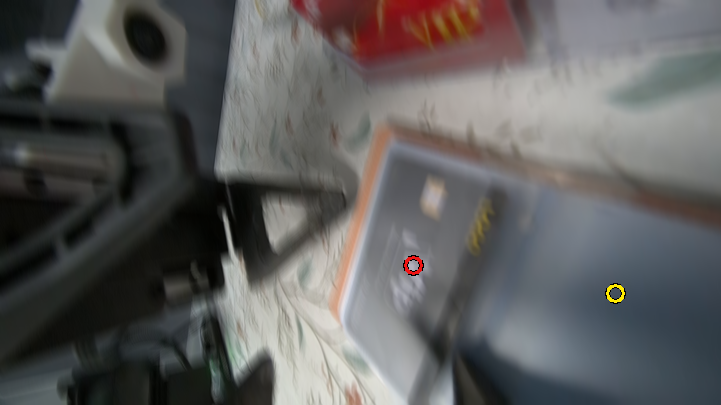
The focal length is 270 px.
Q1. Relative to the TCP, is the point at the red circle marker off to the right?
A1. yes

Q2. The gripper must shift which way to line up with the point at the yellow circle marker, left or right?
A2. right

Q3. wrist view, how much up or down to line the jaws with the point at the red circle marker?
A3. up by 2.4 centimetres

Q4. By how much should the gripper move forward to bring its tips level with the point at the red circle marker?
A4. 2.5 centimetres

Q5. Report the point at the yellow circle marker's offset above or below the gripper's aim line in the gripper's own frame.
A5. up by 4.4 centimetres

